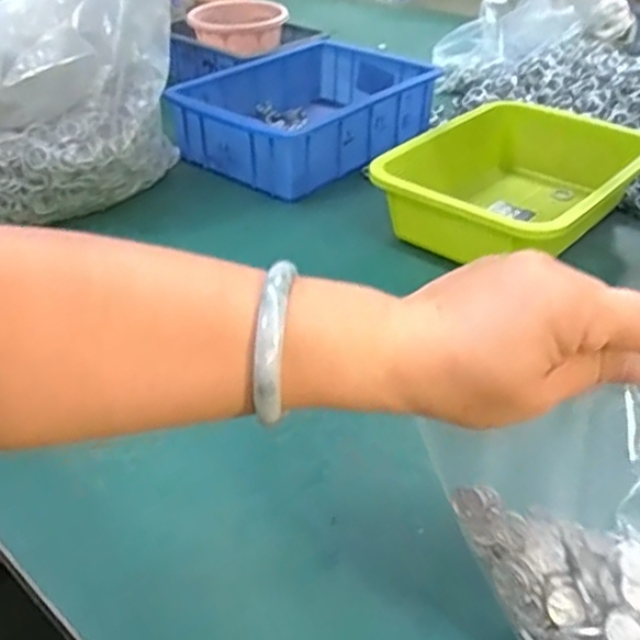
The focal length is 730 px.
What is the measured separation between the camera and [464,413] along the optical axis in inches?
11.29

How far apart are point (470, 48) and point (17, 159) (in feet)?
2.332

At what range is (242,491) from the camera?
17.93 inches

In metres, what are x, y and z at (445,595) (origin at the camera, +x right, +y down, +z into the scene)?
(0.067, 0.147, 0.400)

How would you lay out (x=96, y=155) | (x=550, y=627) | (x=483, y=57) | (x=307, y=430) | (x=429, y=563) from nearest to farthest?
1. (x=550, y=627)
2. (x=429, y=563)
3. (x=307, y=430)
4. (x=96, y=155)
5. (x=483, y=57)

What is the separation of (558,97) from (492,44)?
9.25 inches

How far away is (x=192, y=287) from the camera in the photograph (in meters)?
0.274

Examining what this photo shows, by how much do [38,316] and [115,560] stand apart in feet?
0.780

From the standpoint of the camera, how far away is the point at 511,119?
81.0 cm

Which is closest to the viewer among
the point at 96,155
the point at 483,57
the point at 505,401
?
the point at 505,401

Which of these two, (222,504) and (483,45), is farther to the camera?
(483,45)

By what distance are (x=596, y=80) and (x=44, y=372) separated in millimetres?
791

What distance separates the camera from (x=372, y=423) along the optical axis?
503mm

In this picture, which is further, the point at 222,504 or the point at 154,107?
the point at 154,107

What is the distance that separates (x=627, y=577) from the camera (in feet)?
1.167

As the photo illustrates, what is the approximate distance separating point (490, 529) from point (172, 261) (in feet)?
0.640

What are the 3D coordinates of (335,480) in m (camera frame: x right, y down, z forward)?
(0.010, 0.101, 0.467)

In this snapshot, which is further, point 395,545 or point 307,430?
point 307,430

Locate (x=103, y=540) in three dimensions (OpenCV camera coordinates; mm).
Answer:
(-132, 134, 448)

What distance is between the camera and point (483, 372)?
0.276 meters

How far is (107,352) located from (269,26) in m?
0.888

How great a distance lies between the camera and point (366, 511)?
44.8 centimetres

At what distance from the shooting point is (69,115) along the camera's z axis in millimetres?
659
